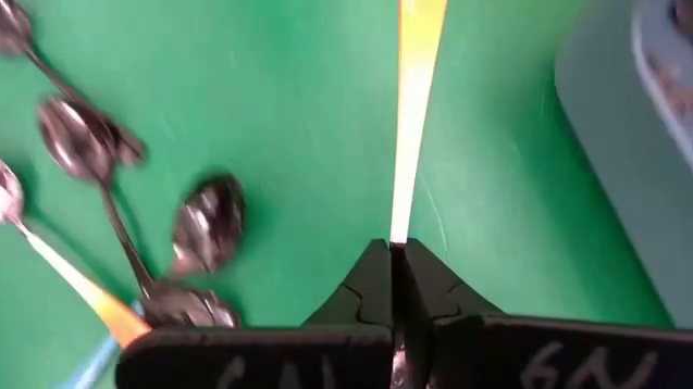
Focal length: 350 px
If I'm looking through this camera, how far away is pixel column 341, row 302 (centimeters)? 6.6 cm
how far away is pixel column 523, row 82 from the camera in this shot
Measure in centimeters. 19.2 cm
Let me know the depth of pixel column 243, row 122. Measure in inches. 8.3 in
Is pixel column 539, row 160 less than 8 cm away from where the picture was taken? no
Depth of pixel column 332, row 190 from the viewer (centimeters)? 19.9 cm
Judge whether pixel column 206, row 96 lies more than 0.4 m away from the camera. no
